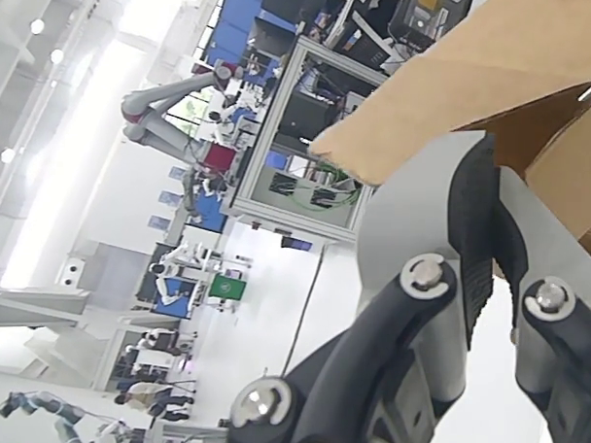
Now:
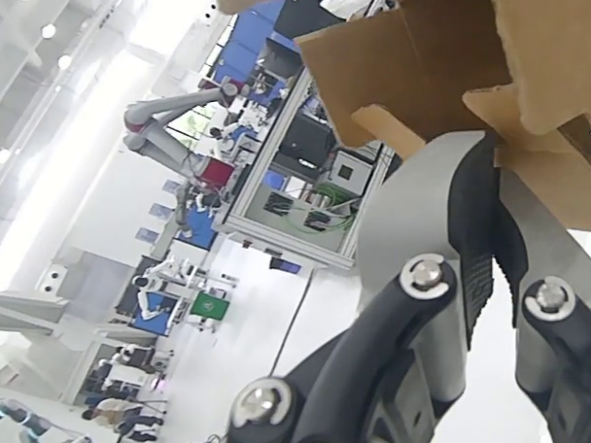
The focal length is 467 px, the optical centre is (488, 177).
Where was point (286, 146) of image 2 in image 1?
[285, 125]
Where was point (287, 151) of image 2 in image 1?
[286, 130]
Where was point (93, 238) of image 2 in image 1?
[107, 229]
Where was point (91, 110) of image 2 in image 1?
[89, 102]
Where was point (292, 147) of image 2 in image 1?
[291, 126]
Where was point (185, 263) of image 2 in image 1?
[199, 247]
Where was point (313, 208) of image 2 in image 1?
[318, 186]
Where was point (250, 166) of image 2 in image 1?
[251, 148]
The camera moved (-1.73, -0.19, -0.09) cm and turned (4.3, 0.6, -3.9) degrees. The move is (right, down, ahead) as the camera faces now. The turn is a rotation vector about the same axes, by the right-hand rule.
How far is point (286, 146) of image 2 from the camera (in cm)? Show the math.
Same point in image 1: (285, 125)
Lens distortion: small
With the camera's turn undone = (285, 125) rotated by (-4.3, -0.6, 3.9) degrees = (283, 146)
Parallax in x = 283 - 286 = -3 px, too small to triangulate
Estimated depth: about 349.3 cm
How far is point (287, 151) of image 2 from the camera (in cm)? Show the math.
Same point in image 1: (286, 130)
Lens distortion: small
With the camera's turn undone = (286, 130) rotated by (-4.3, -0.6, 3.9) degrees = (284, 151)
Parallax in x = 284 - 287 = -3 px, too small to triangulate
Estimated depth: about 349.0 cm
